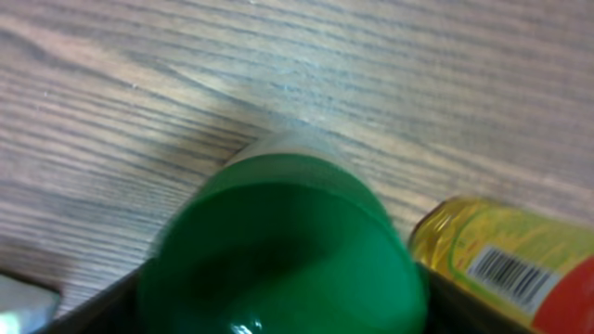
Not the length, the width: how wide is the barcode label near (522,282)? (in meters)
0.015
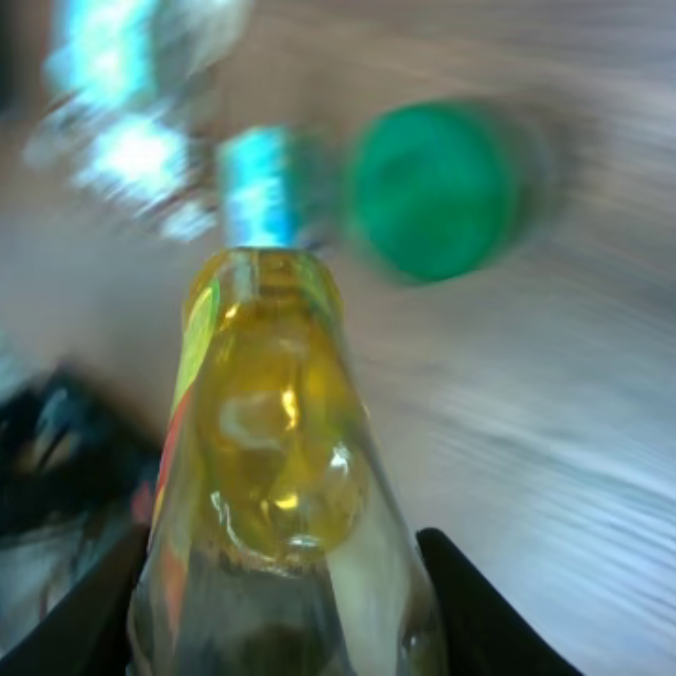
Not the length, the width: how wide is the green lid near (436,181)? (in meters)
0.064
